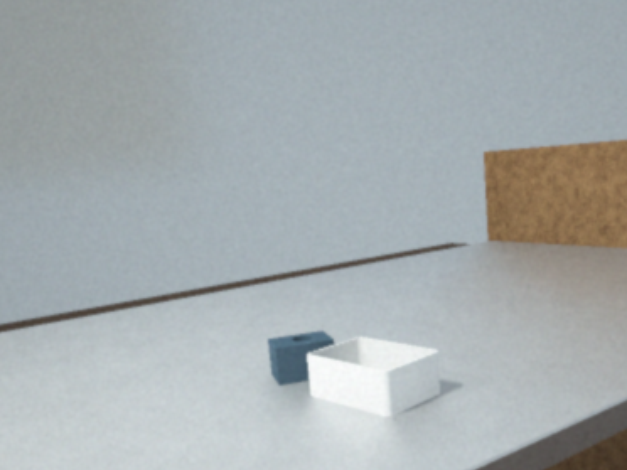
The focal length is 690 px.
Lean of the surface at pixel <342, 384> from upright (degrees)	0°
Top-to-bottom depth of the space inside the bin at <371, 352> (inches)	1.6 inches
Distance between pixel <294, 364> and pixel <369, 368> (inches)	5.3 inches
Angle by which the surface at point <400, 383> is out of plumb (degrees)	0°
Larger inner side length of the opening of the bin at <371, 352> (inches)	4.2 inches
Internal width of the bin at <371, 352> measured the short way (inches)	2.8 inches
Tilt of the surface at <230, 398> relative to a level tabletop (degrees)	0°
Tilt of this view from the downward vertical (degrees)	85°
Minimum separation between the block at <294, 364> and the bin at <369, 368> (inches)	0.8 inches
